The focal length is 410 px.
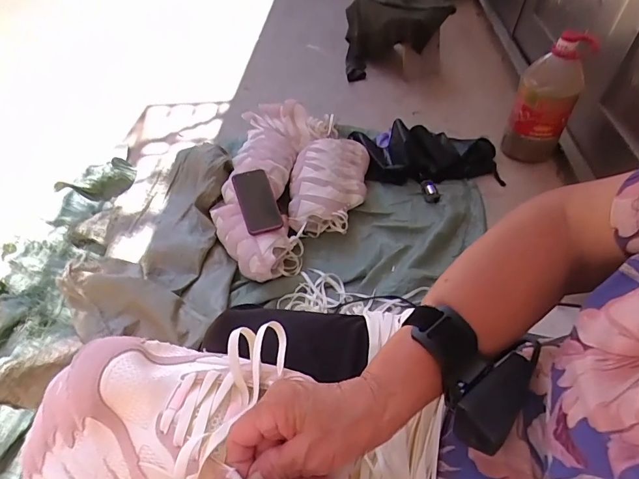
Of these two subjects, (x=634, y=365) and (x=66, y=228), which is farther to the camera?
(x=66, y=228)

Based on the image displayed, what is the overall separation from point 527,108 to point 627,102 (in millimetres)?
233

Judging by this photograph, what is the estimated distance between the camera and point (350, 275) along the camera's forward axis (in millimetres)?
977

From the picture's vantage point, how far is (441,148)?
4.213 ft

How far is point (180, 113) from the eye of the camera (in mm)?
1553

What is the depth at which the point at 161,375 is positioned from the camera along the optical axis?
0.317m

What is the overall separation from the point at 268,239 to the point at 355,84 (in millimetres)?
1156

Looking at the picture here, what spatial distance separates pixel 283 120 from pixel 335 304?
593mm

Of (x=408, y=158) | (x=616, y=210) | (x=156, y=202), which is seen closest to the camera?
(x=616, y=210)

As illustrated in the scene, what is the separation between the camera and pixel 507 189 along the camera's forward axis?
3.972 feet

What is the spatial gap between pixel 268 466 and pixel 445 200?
3.205 feet

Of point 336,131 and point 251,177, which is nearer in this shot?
point 251,177

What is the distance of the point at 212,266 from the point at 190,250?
0.062 metres

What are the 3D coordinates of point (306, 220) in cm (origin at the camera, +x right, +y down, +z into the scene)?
(-3.2, -4.6, 100.9)

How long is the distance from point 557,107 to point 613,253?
99.6cm

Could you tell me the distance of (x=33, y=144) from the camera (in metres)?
1.509

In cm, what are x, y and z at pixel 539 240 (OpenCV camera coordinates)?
(15.9, 0.1, 29.5)

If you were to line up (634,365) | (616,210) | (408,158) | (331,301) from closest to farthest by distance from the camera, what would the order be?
(634,365) → (616,210) → (331,301) → (408,158)

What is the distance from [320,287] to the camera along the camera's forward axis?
37.41 inches

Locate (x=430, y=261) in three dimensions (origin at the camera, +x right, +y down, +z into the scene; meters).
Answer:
(0.264, 0.052, 0.968)

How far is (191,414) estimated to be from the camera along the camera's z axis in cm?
29.5

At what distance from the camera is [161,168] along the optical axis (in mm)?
1096

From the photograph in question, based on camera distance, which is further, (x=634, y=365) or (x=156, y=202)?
(x=156, y=202)
